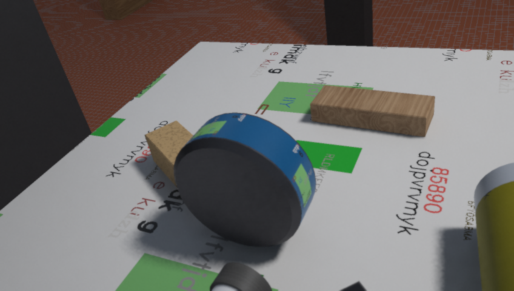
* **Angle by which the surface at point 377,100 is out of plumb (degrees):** 90
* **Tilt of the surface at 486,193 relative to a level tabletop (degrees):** 59
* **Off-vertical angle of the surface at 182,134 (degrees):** 90
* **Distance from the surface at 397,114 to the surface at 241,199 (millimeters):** 162
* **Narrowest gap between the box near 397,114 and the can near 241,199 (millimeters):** 114
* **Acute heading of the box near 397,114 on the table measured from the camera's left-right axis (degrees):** 28
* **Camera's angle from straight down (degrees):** 55
